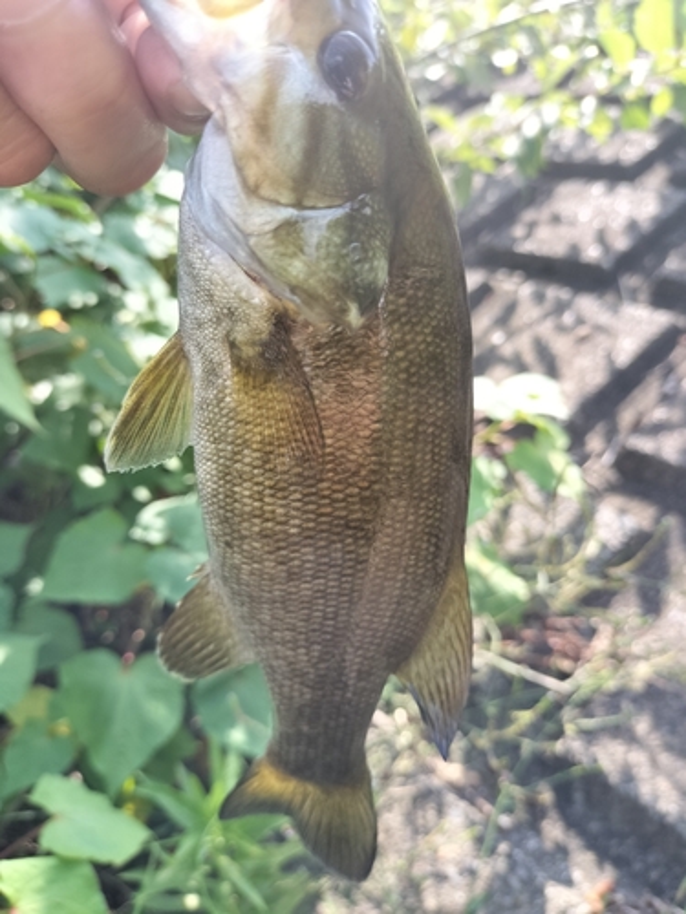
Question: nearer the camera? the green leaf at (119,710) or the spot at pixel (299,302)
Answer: That would be the spot at pixel (299,302).

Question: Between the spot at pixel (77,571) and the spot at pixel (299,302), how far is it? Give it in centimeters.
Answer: Somewhere around 24.3 cm.

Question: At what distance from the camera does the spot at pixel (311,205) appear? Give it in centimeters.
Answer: I'd say 38.0 cm.

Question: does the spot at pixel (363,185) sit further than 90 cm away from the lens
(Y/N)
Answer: N

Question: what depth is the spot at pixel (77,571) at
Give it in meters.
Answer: It's 0.573 m away.

